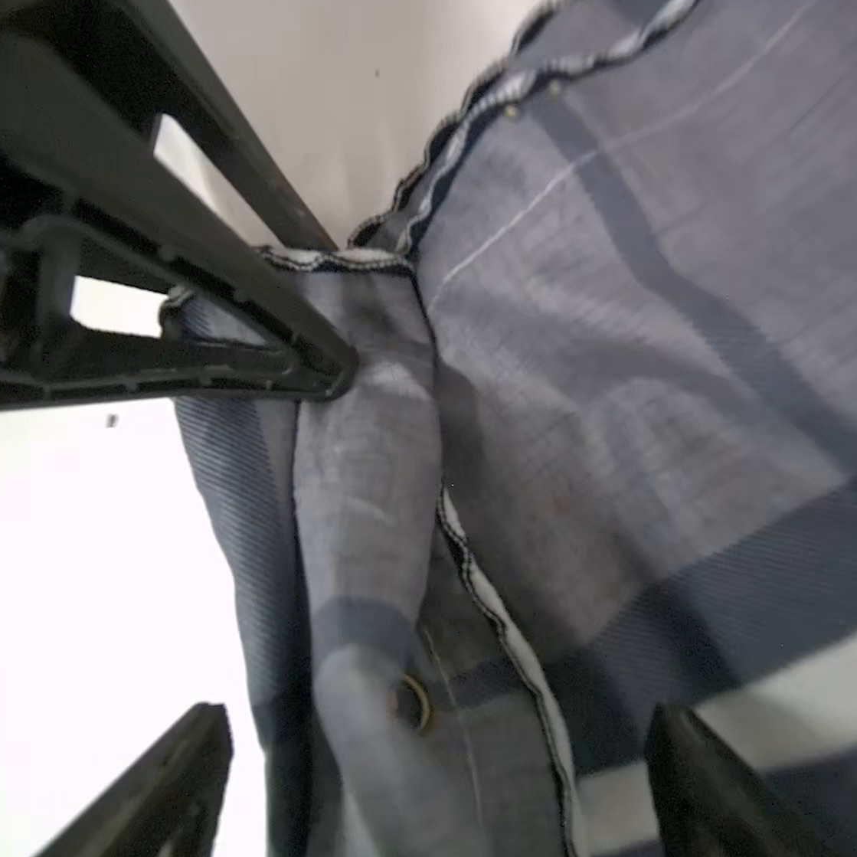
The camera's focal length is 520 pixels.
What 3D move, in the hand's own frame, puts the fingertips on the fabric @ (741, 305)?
right: 6.5 cm / up: 6.4 cm / forward: 4.3 cm
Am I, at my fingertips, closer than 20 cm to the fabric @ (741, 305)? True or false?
true
